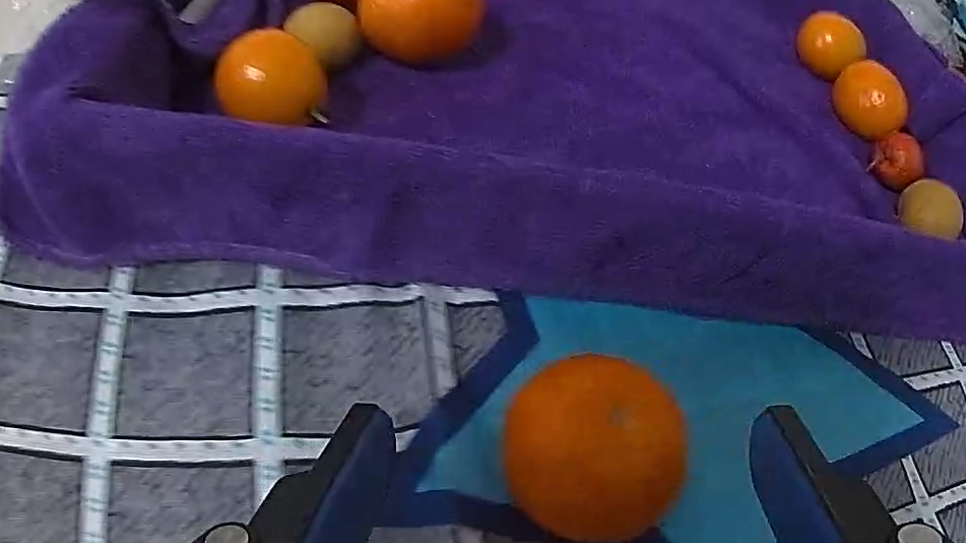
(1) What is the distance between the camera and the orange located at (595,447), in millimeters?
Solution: 112
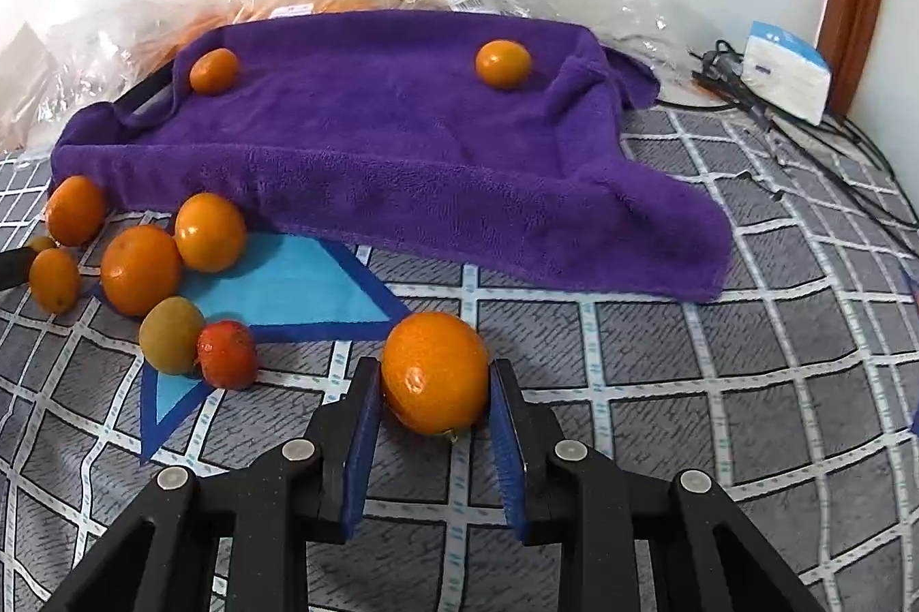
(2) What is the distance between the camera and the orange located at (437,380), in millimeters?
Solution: 101
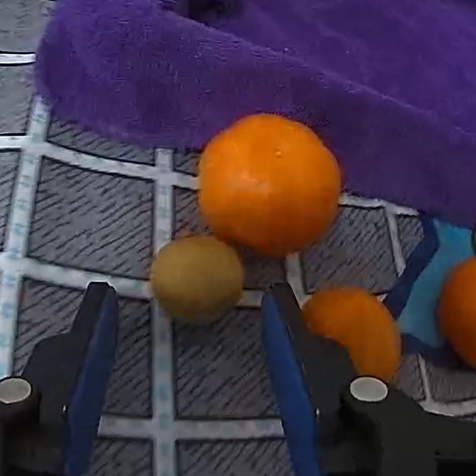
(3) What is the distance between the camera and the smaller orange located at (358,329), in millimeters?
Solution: 116
